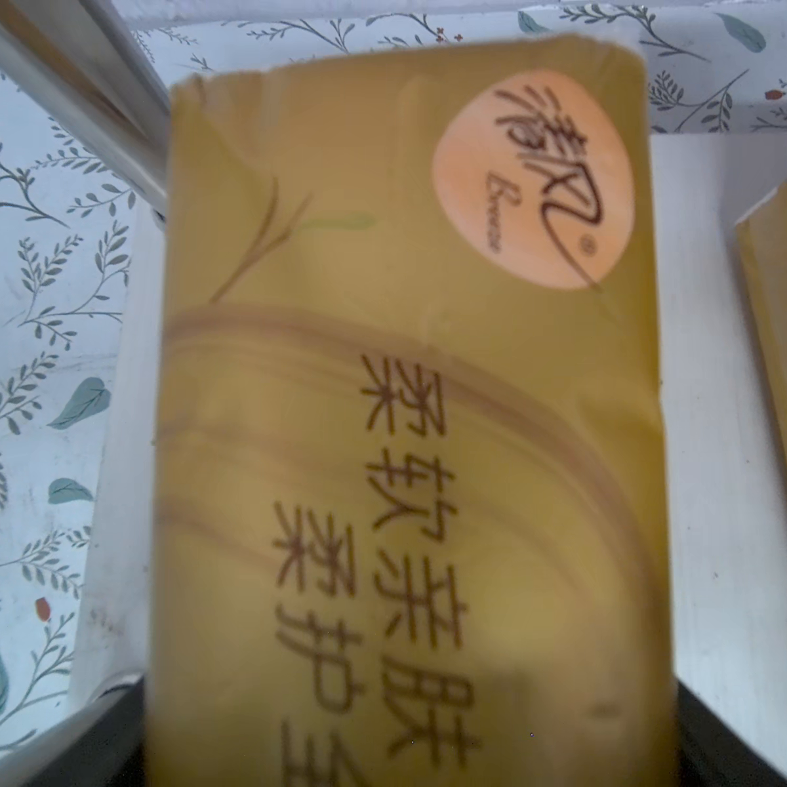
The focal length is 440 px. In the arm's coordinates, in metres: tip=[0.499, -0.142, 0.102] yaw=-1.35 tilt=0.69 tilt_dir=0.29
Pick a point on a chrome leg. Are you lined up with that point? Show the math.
Chrome leg: pixel (91, 89)
Where the gripper would land, going straight down: (431, 567)
Error right in the picture ≈ -0.078 m
Error up in the picture ≈ 0.118 m
Picture right, in the arm's axes = (cos(yaw), sin(yaw)) = (cos(-1.35), sin(-1.35)) = (0.219, -0.976)
Picture up, in the arm's axes = (-sin(yaw), cos(yaw)) = (0.976, 0.219)
Move = error right × picture right + error up × picture up = -0.078 × (0.219, -0.976) + 0.118 × (0.976, 0.219) = (0.098, 0.102) m
Goal = tip + move = (0.499, -0.142) + (0.098, 0.102) = (0.597, -0.040) m
Distance to move = √(0.098² + 0.102²) = 0.141 m
Lined up (within 0.02 m)? 0.141 ≥ 0.02, so no
